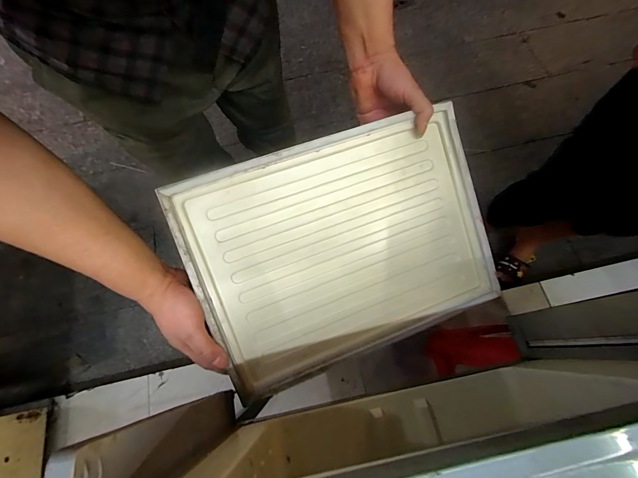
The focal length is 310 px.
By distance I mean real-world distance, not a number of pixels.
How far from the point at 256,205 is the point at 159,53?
294 millimetres

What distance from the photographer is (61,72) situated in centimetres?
44.5

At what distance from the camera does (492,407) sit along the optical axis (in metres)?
0.383

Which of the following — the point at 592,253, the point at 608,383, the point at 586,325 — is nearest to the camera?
the point at 608,383

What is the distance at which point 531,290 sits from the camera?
949mm

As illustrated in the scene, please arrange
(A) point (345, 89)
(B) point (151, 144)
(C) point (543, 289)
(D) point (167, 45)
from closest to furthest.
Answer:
(D) point (167, 45) < (B) point (151, 144) < (C) point (543, 289) < (A) point (345, 89)

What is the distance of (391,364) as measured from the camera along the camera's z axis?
888 millimetres

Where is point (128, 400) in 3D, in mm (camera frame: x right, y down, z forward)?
(-526, 447, 843)

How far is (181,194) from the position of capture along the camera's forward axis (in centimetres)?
38.1

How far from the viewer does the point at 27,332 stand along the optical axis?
1090 millimetres

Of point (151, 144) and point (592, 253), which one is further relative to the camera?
point (592, 253)

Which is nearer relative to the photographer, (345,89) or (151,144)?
(151,144)

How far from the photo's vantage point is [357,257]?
455 mm

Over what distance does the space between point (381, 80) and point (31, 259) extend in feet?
4.991

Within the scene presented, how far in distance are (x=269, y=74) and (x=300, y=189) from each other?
0.324 metres

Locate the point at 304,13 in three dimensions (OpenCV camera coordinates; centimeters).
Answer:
(-7.2, -113.5, 153.5)

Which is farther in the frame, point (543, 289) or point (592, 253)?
point (592, 253)

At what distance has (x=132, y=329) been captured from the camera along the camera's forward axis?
43.23 inches

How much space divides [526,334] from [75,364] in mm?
1303

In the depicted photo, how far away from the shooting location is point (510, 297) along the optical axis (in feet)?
3.221

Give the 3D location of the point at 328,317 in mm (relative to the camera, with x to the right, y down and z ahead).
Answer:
(14, 115, 448)

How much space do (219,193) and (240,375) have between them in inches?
9.72

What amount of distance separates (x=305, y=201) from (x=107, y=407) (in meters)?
0.858
